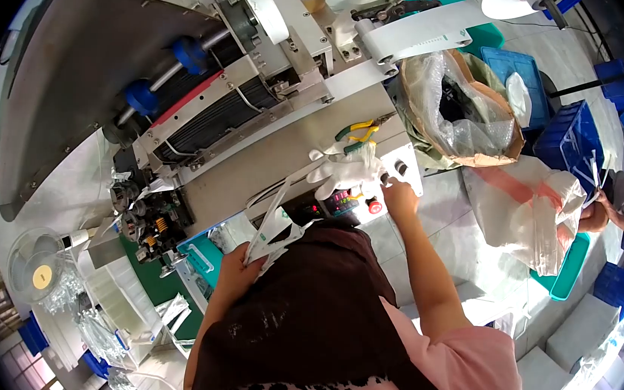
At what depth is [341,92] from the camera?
475 millimetres

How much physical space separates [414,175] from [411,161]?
39 mm

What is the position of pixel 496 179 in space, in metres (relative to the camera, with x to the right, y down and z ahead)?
(0.811, -0.074, 0.786)

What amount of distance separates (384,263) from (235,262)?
37.72 inches

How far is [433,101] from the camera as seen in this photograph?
1.758ft

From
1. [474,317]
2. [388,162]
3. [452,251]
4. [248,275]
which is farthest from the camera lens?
[452,251]

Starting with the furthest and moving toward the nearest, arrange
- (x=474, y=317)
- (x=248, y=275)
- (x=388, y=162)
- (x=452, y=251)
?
1. (x=452, y=251)
2. (x=474, y=317)
3. (x=388, y=162)
4. (x=248, y=275)

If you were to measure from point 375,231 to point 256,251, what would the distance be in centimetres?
84.4

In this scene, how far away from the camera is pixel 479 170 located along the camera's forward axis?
0.887 m

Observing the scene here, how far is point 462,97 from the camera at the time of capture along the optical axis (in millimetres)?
663

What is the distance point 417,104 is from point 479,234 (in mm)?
905

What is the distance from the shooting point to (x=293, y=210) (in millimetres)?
574

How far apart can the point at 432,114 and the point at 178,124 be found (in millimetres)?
598

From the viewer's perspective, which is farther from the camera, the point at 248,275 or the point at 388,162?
the point at 388,162

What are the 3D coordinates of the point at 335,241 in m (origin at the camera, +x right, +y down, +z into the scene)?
(0.043, 0.087, 0.429)

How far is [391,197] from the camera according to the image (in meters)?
0.456

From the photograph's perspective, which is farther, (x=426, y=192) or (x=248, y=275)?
(x=426, y=192)

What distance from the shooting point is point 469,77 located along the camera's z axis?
1.701ft

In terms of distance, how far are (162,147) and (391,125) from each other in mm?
498

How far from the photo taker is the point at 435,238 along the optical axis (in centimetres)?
103.7

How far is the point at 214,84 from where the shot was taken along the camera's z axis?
316 mm

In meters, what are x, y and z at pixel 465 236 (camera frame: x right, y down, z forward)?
(0.830, 0.221, 1.043)
